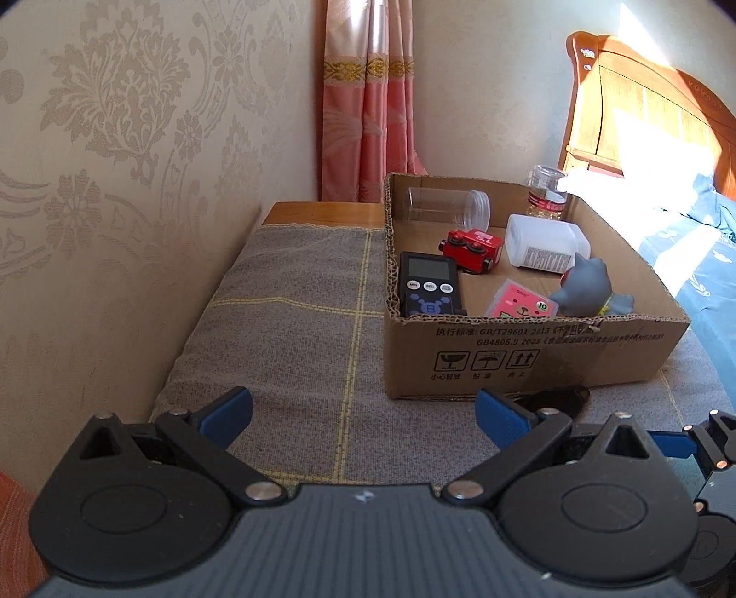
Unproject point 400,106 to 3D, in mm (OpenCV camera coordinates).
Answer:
(107, -586, 867)

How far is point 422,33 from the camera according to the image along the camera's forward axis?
975 millimetres

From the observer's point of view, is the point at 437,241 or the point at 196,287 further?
the point at 437,241

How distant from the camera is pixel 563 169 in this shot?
44.25 inches

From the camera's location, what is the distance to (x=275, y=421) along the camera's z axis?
8.51 inches

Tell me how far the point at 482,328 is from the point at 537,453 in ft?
0.38

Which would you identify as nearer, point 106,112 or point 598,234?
point 106,112

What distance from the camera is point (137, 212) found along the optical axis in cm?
19.5

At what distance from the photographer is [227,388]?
0.22 metres

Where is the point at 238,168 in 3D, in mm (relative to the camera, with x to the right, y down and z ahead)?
(-149, -167, 366)

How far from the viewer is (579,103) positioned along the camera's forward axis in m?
0.94

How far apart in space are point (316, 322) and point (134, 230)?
0.16m

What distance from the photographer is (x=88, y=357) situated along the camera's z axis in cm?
15.4

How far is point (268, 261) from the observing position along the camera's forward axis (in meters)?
0.34

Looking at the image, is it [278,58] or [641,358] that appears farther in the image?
[278,58]

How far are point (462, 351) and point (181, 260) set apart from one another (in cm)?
23.6

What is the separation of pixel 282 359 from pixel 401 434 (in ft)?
0.34

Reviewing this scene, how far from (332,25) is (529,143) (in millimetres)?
1026

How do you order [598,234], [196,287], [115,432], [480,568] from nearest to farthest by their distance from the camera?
[480,568]
[115,432]
[196,287]
[598,234]

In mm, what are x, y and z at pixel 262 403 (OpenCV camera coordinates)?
(-68, 64, 220)

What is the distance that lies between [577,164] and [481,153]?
0.41m

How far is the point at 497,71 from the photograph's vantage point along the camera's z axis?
1.05m

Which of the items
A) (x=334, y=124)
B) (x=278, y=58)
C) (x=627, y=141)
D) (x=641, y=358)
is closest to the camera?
(x=641, y=358)
